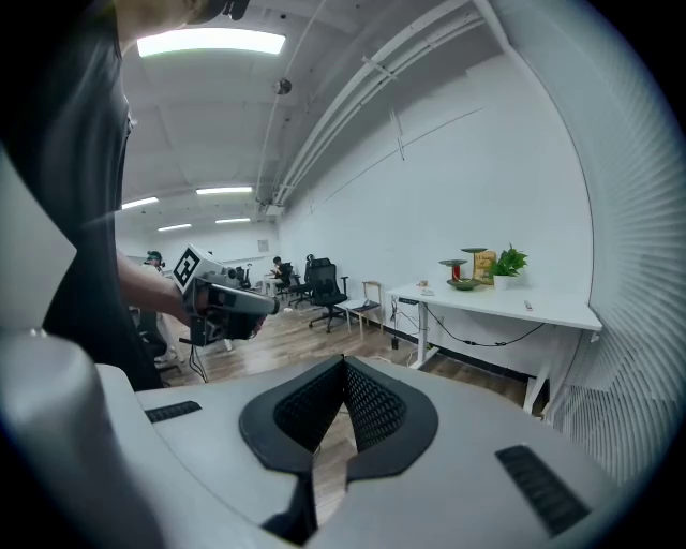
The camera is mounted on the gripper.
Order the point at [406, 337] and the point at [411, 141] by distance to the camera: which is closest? point at [411, 141]
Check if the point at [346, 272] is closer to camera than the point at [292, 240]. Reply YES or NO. YES.
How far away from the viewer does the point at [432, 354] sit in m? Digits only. 1.33
